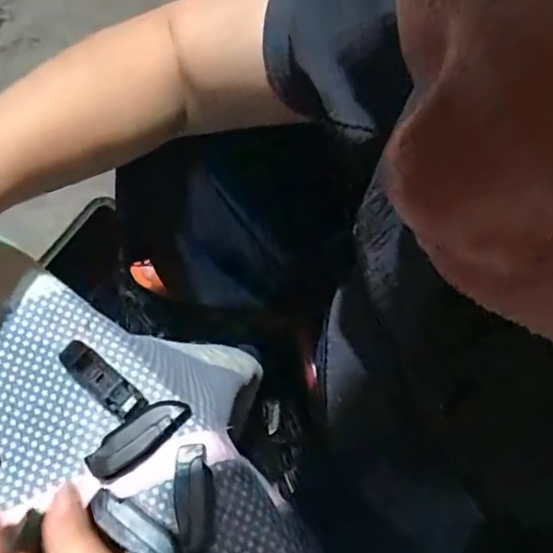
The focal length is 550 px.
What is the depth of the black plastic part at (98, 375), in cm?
29.4
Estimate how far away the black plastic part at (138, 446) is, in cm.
28.6
